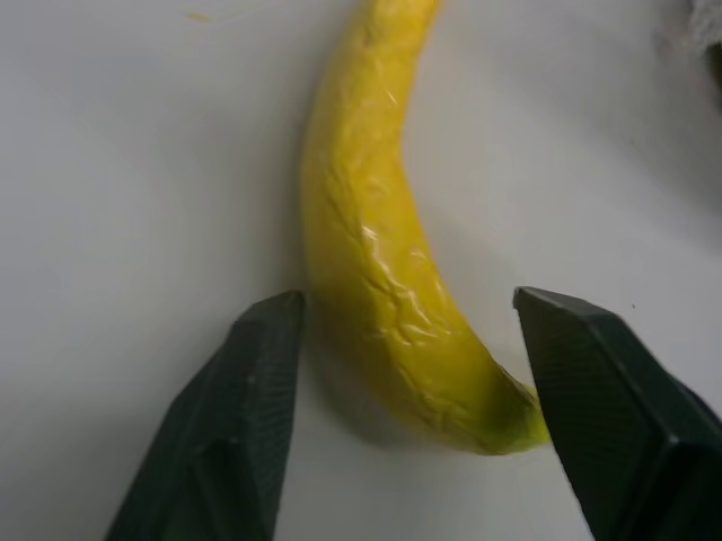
**Question:** Please tell me the depth of the point at <349, 99> as seen from the camera.
**Answer:** 9.8 centimetres

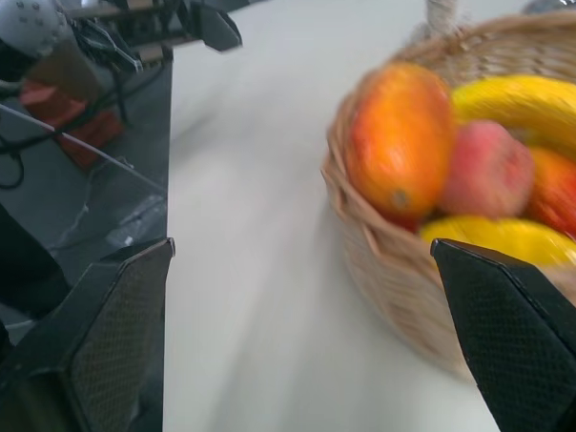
**Question:** Please tell me the depth of the point at <314, 418> as seen from the camera.
**Answer:** 21.2 centimetres

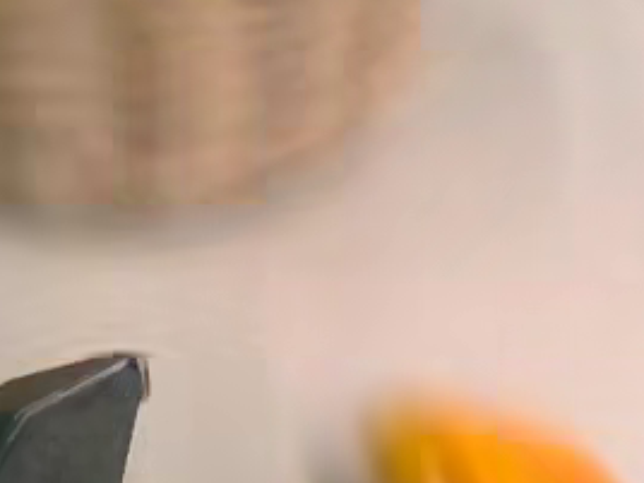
**Question:** Please tell me the depth of the point at <320, 472> as seen from the camera.
**Answer:** 21.9 centimetres

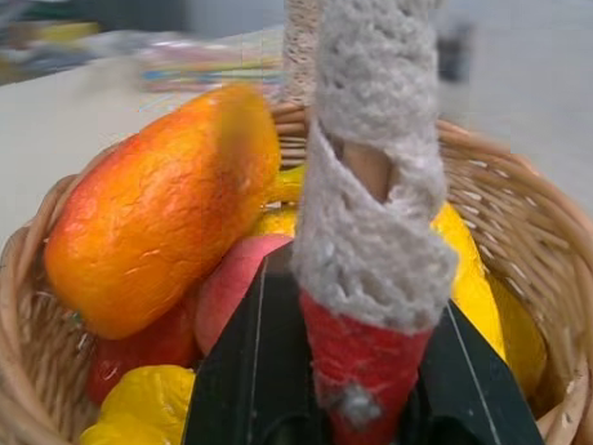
**Question:** Please tell me the depth of the point at <426, 138> as seen from the camera.
**Answer:** 5.6 centimetres

